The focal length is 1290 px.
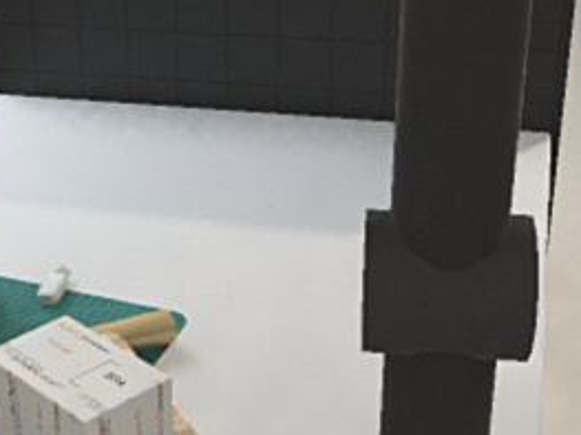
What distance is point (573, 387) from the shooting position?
8.250 feet

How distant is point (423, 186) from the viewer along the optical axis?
67.7 cm

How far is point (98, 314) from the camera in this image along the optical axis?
41.28 inches

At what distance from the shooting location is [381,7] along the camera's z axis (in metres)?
1.367

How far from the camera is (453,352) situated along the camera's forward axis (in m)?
0.715

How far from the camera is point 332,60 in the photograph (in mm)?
1402
